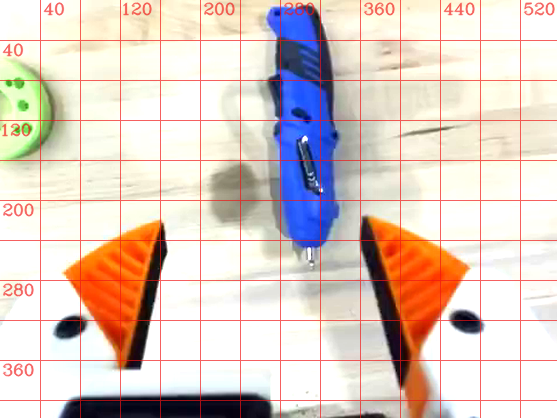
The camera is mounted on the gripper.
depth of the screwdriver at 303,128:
34.9 cm
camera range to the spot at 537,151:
40.4 cm
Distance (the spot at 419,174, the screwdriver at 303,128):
12.7 cm
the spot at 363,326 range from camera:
42.6 cm
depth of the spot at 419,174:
40.3 cm
